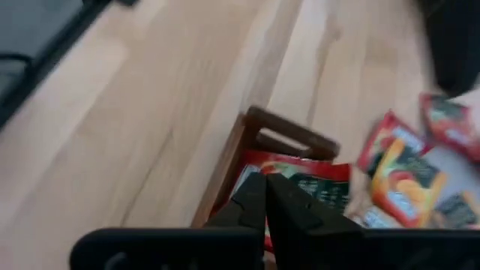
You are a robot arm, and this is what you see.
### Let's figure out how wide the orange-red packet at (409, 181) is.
2.4 inches

